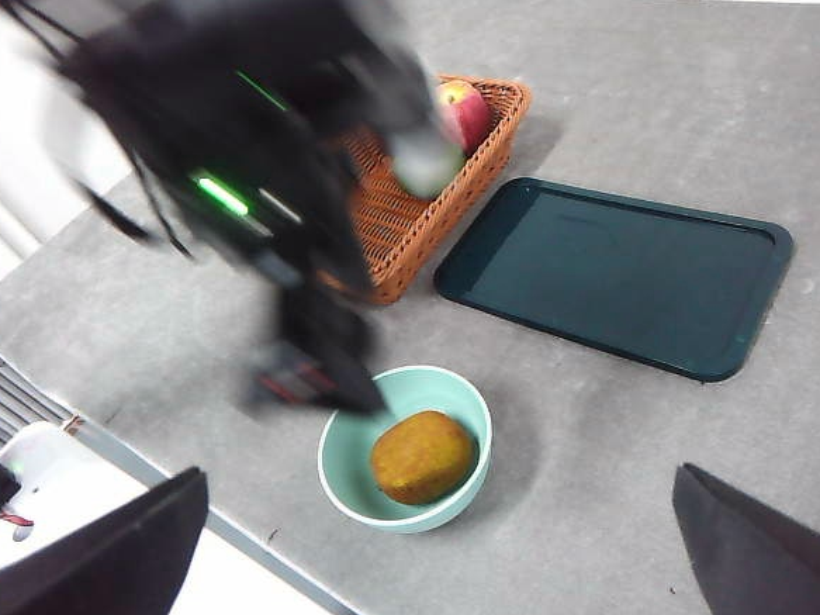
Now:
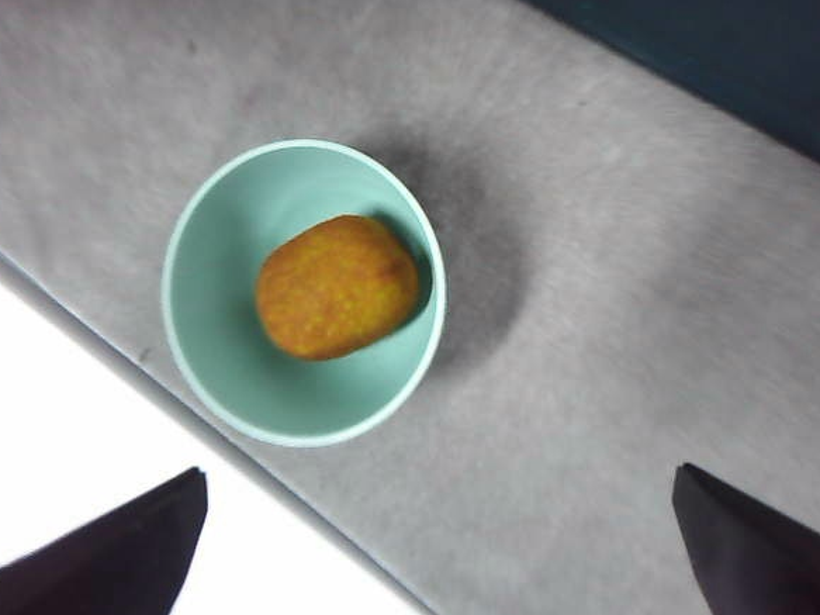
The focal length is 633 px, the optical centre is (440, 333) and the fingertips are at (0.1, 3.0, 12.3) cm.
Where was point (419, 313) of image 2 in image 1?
[472, 472]
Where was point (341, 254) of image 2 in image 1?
[428, 423]
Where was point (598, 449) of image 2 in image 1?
[601, 554]
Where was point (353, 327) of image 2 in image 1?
[434, 464]
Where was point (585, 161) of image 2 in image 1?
[564, 390]
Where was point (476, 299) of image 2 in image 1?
[507, 469]
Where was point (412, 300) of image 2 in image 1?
[468, 460]
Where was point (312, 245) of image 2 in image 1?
[411, 421]
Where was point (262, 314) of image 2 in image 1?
[374, 465]
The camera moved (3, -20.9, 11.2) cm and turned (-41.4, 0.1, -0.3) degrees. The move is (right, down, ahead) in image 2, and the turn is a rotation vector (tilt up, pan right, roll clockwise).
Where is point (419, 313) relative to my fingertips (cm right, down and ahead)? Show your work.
Match in image 1: (472, 472)
Lens distortion: small
With the camera's turn undone = (472, 472) rotated by (41.4, -0.1, 0.3) degrees = (475, -18)
Parallax in y = -18 − 313 = -331 px
Pixels from centre = -18 − 333 = -351 px
Depth = (focal length × move down − pixels from centre × move ahead) / parallax = (633 × (-20.9) − (-351) × 11.2) / (-331) = (-13229.7 − (-3931.2)) / (-331) = -9298.5 / (-331) = 28.1 cm
Right of the camera = (x − centre x) × depth / focal length = (419 − 440) × 28.1 / 633 = -0.9 cm
Down from the camera = (y − centre y) × depth / focal length = (313 − 333) × 28.1 / 633 = -0.9 cm
Offset = (right, down, depth) − fingertips = (-0.9, -0.9, 28.1) − (0.1, 3.0, 12.3) = (-1.0, -3.9, 15.8) cm
Between the fingers? no
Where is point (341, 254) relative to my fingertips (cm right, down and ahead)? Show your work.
Match in image 1: (428, 423)
Lens distortion: small
With the camera's turn undone = (428, 423) rotated by (41.4, -0.1, 0.3) degrees = (425, -83)
Parallax in y = -83 − 254 = -337 px
Pixels from centre = -83 − 333 = -416 px
Depth = (focal length × move down − pixels from centre × move ahead) / parallax = (633 × (-20.9) − (-416) × 11.2) / (-337) = (-13229.7 − (-4659.2)) / (-337) = -8570.5 / (-337) = 25.4 cm
Right of the camera = (x − centre x) × depth / focal length = (341 − 440) × 25.4 / 633 = -4.0 cm
Down from the camera = (y − centre y) × depth / focal length = (254 − 333) × 25.4 / 633 = -3.2 cm
Offset = (right, down, depth) − fingertips = (-4.0, -3.2, 25.4) − (0.1, 3.0, 12.3) = (-4.1, -6.2, 13.1) cm
Between the fingers? no
